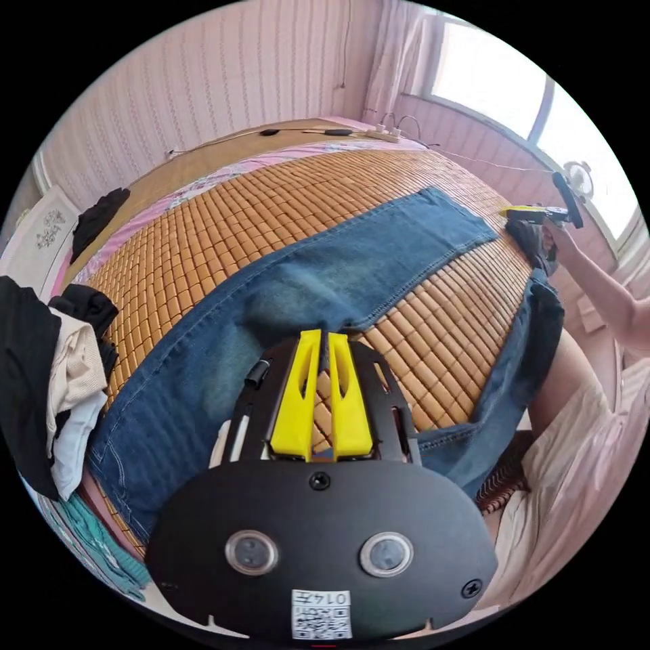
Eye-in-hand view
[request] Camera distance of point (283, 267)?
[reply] Approximately 13.9 inches
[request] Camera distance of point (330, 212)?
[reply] Approximately 17.5 inches
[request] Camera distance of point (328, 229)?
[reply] Approximately 16.4 inches
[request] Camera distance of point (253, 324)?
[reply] Approximately 11.7 inches
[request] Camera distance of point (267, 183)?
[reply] Approximately 20.4 inches
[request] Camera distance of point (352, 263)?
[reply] Approximately 14.7 inches
